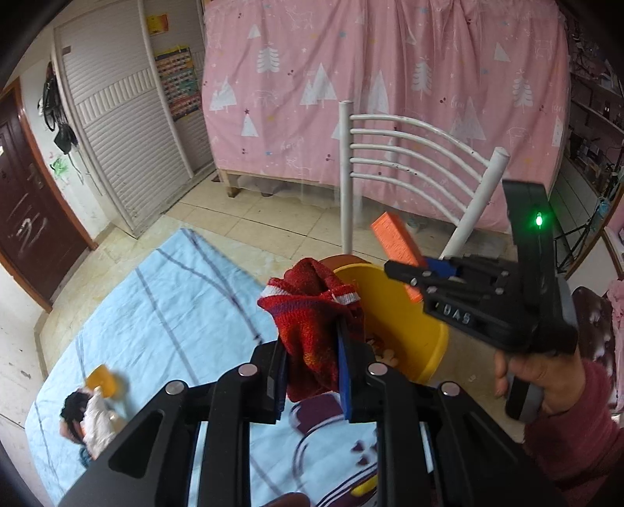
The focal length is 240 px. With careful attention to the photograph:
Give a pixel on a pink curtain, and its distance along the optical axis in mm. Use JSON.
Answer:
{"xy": [390, 78], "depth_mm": 764}

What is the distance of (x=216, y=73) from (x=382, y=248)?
1463mm

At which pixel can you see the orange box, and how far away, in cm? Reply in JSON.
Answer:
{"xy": [396, 242], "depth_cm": 21.6}

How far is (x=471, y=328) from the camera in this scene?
129 mm

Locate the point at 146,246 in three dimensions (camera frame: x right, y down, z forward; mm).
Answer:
(-1260, -146, 1493)

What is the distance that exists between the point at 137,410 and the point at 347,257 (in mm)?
637

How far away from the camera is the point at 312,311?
103 millimetres

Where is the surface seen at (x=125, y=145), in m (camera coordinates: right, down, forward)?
(-1.366, -0.874, 1.169)

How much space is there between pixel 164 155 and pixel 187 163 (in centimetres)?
26.1

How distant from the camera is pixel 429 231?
1298mm

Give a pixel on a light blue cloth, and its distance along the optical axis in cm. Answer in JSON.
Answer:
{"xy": [164, 312], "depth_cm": 24.4}

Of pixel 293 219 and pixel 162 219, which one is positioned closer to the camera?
pixel 293 219

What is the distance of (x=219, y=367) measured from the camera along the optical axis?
7.96 inches

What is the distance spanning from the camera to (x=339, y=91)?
3.004 feet

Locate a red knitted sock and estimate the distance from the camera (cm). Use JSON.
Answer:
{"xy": [312, 312], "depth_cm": 10.3}

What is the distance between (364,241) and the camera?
130.7cm

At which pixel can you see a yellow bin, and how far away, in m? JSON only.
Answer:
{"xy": [405, 324], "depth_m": 0.447}

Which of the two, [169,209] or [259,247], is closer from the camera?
[259,247]

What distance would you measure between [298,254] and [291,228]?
22.1 cm

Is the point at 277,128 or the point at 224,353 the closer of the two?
the point at 224,353

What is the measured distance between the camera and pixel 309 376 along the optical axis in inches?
3.88

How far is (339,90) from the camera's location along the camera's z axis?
2.993 feet
